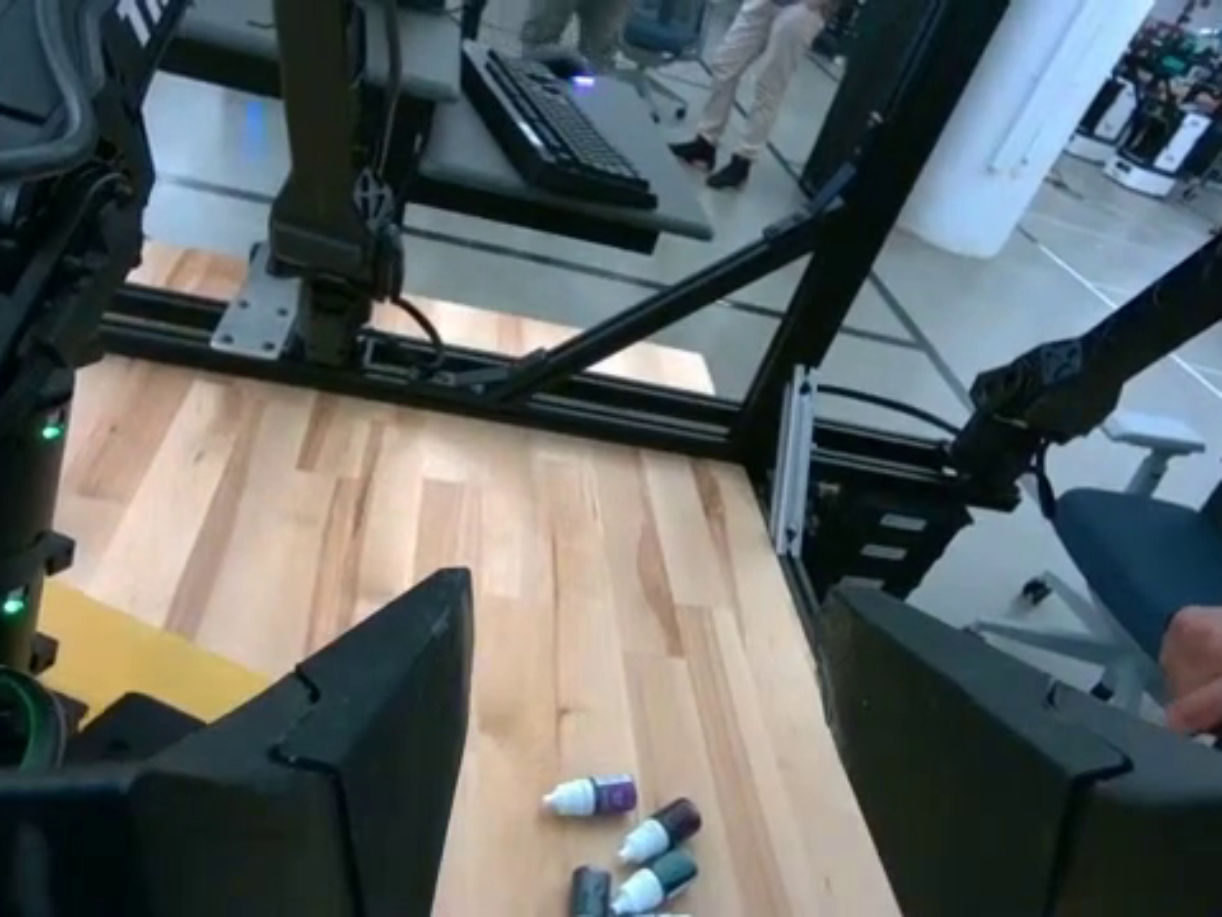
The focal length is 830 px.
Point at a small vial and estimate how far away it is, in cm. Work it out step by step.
Pixel: (670, 826)
Opposite edges: (620, 857), (695, 810)
Size in pixels = sqrt((695 - 620)**2 + (857 - 810)**2) = 89 px
Real size ~ 4.6 cm
Depth = focal length * real size / size in pixels = 830 * 4.6 / 89 = 42.9 cm
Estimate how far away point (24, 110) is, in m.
0.210
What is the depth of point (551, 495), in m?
0.620
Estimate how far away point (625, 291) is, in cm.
293.9
